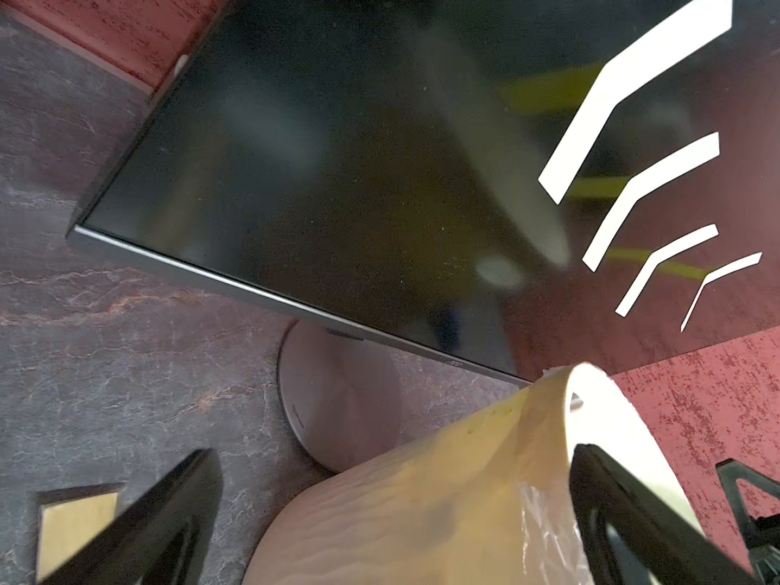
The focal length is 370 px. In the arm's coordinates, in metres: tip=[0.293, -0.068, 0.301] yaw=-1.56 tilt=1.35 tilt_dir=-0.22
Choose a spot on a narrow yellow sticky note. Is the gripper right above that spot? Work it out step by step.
Narrow yellow sticky note: pixel (75, 520)
Spot straight below the gripper: (76, 572)
Gap right in the image ≈ -0.015 m
Gap up in the image ≈ 0.023 m
Image right, in the arm's axes = (cos(yaw), sin(yaw)) = (cos(-1.56), sin(-1.56)) = (0.011, -1.000)
Image up, in the arm's axes = (-sin(yaw), cos(yaw)) = (1.000, 0.011)
Move = gap right · image right + gap up · image up = -0.015 · (0.011, -1.000) + 0.023 · (1.000, 0.011) = (0.023, 0.015) m
Target = tip + move = (0.293, -0.068) + (0.023, 0.015) = (0.316, -0.053) m
Distance to move = √(0.023² + 0.015²) = 0.027 m
Lined up (within 0.02 m)? 0.027 ≥ 0.02, so no
